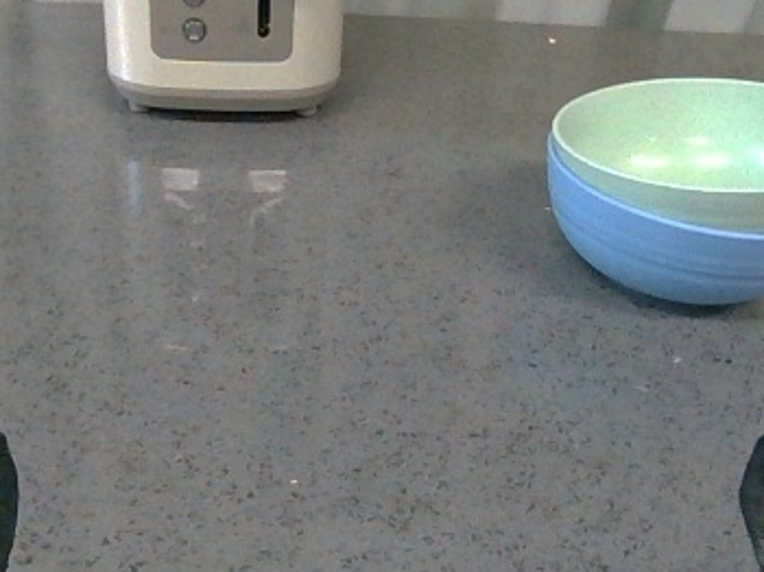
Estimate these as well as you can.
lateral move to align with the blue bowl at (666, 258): right: 0.155 m
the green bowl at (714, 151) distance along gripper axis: 0.352 m
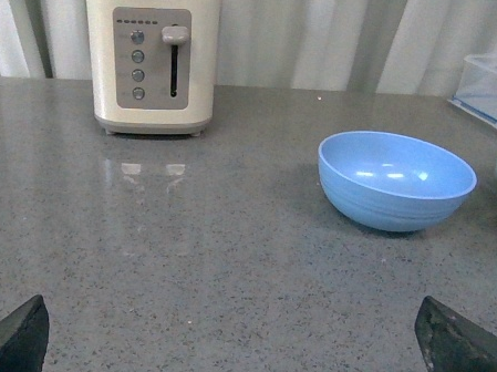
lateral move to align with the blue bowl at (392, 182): right: 0.209 m
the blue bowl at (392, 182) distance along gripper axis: 0.345 m
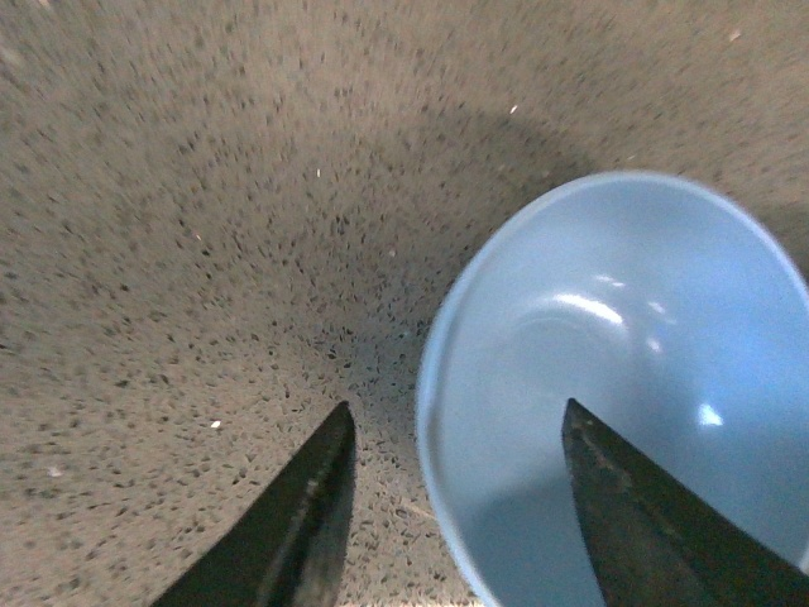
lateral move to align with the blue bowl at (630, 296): right: 0.078 m
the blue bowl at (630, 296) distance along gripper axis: 0.092 m
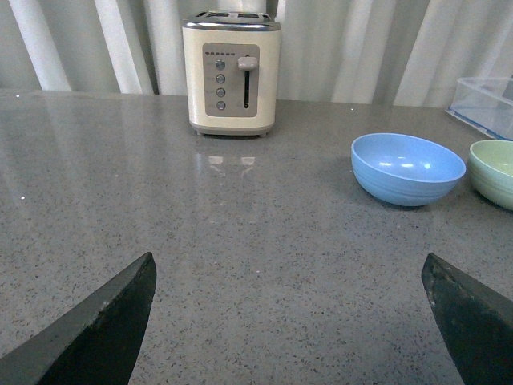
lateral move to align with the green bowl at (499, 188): right: 0.293 m
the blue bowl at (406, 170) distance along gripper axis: 0.344 m
